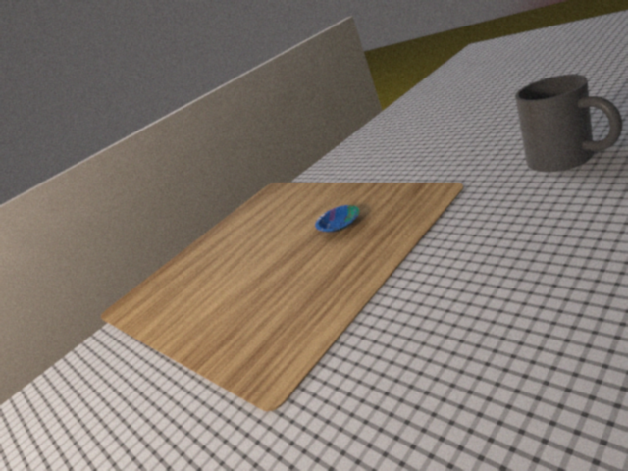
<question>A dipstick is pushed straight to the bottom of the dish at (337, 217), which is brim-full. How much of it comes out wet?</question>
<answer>about 7 mm</answer>
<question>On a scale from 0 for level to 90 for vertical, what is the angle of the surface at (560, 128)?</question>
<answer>about 90°</answer>
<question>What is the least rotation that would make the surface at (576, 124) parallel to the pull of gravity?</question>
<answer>about 0°</answer>
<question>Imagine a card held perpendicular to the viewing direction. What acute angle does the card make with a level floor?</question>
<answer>about 63°</answer>
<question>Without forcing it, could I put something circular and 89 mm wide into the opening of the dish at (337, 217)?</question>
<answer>no</answer>
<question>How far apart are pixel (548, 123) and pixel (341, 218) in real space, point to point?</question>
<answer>about 241 mm</answer>
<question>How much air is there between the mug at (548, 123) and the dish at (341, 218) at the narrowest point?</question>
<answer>about 191 mm</answer>
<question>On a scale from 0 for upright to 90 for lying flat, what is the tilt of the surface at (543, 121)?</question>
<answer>about 0°</answer>
